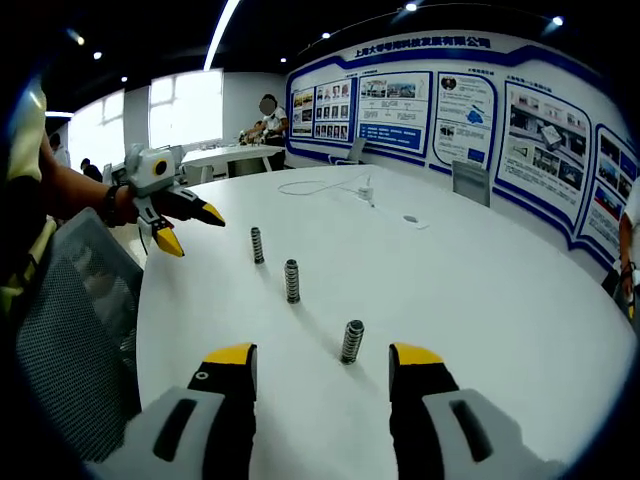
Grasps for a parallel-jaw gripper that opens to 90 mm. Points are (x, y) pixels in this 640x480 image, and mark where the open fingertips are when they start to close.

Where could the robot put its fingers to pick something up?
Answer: [[241, 248], [273, 245]]

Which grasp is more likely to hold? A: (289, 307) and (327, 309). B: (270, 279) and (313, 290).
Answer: B

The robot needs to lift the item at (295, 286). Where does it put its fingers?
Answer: [[275, 282], [309, 284]]

